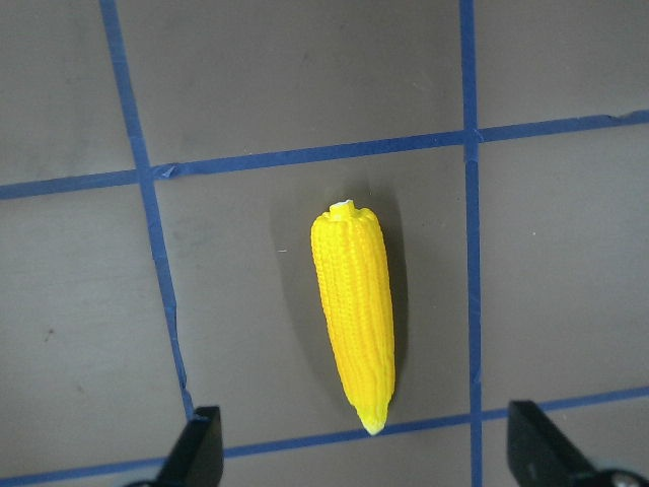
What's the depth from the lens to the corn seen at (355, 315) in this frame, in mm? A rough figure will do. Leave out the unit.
327
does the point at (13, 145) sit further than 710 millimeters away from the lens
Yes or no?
no
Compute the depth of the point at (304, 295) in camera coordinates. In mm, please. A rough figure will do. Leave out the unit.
369
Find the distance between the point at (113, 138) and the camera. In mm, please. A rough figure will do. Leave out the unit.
325
